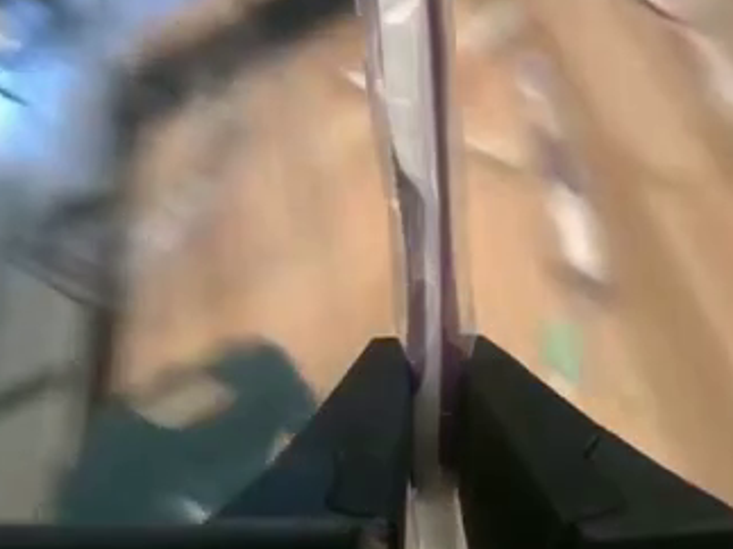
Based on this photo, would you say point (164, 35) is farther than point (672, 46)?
Yes

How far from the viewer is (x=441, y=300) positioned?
9.0 centimetres

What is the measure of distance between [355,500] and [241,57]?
616mm

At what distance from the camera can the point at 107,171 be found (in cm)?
63.5

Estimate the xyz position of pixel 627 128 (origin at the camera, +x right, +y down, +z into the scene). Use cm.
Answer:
(14.7, -8.3, 41.0)

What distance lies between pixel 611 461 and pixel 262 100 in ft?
1.815

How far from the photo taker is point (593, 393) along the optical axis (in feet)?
1.125

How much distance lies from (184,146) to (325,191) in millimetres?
170

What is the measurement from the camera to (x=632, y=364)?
341 mm

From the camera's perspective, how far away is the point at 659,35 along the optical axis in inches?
17.02

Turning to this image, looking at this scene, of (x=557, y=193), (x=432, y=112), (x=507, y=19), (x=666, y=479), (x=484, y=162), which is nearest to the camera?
(x=666, y=479)

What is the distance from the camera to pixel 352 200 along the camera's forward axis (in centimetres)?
48.7

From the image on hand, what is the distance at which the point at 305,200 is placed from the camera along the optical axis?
50.9 cm

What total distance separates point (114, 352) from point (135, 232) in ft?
0.324

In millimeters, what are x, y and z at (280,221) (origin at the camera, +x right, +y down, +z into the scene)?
(-60, -37, 509)

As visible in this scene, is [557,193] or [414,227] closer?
[414,227]

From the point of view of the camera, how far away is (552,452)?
71 mm
